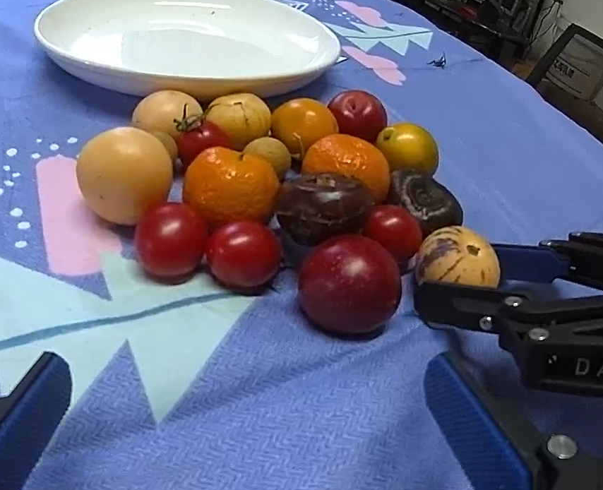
depth from camera for the point at (581, 166)
Report lengths in inches.
Answer: approximately 14.5 in
Compute the norm of the vector from the point at (570, 301) to the point at (354, 109). Report lengths in inches.
Answer: approximately 7.0 in
What is the depth value of the point at (467, 246) in inches?
Answer: approximately 7.5 in
Would you say the point at (481, 284) lies more than 20 in from where the camera is?
Answer: nope
depth check: the point at (354, 109) vs the point at (570, 301), which is farther
Answer: the point at (354, 109)
